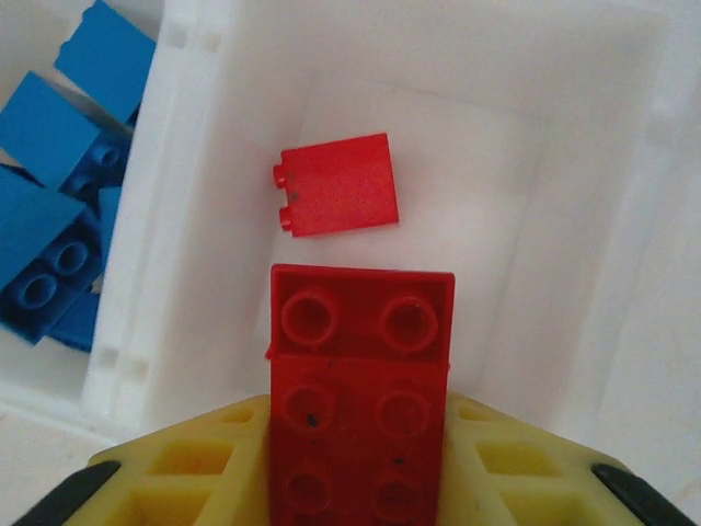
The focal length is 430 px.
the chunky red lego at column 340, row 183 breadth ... 1.5 inches.
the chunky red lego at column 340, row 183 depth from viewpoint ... 6.0 inches.
